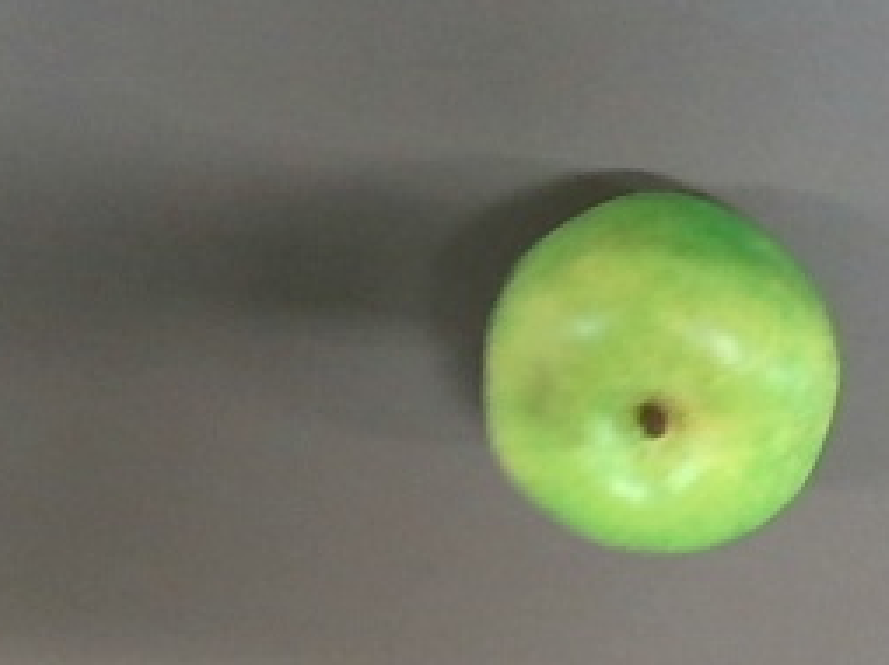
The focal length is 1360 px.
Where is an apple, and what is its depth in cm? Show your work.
Position in the image: (663, 369)
Opposite edges: (504, 281), (813, 467)
Span in the image = sqrt((813 - 504)**2 + (467 - 281)**2) = 361 px
Actual span ~ 8.1 cm
Depth = focal length * actual span / span in the image = 1360 * 8.1 / 361 = 30.5 cm
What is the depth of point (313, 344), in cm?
37.1
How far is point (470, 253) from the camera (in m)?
0.358
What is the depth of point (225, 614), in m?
0.404
